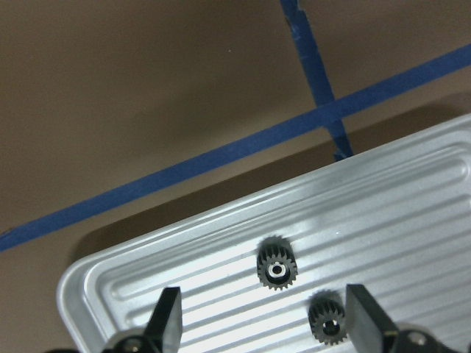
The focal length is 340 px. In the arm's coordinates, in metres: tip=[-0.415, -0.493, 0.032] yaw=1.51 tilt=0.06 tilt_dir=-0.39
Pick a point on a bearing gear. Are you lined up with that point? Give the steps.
Bearing gear: at (277, 268)
Spot straight below the gripper: (260, 281)
Offset right in the picture ~ 0.009 m
Offset up in the picture ~ 0.005 m
Picture right, in the arm's axes = (cos(yaw), sin(yaw)) = (cos(1.51), sin(1.51)) = (0.061, 0.998)
Picture up, in the arm's axes = (-sin(yaw), cos(yaw)) = (-0.998, 0.061)
Move = offset right * picture right + offset up * picture up = 0.009 * (0.061, 0.998) + 0.005 * (-0.998, 0.061) = (-0.004, 0.009) m
Goal = tip + move = (-0.415, -0.493) + (-0.004, 0.009) = (-0.419, -0.484) m
Distance to move = sqrt((-0.004)**2 + 0.009**2) = 0.010 m
Lined up (within 0.02 m)? 0.010 < 0.02, so yes
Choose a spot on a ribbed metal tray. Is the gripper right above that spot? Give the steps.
Ribbed metal tray: at (378, 220)
Spot straight below the gripper: (260, 281)
Offset right in the picture ~ 0.063 m
Offset up in the picture ~ 0.031 m
Picture right, in the arm's axes = (cos(yaw), sin(yaw)) = (cos(1.51), sin(1.51)) = (0.061, 0.998)
Picture up, in the arm's axes = (-sin(yaw), cos(yaw)) = (-0.998, 0.061)
Move = offset right * picture right + offset up * picture up = 0.063 * (0.061, 0.998) + 0.031 * (-0.998, 0.061) = (-0.027, 0.065) m
Goal = tip + move = (-0.415, -0.493) + (-0.027, 0.065) = (-0.442, -0.428) m
Distance to move = sqrt((-0.027)**2 + 0.065**2) = 0.070 m
Lined up (within 0.02 m)? 0.070 >= 0.02, so no
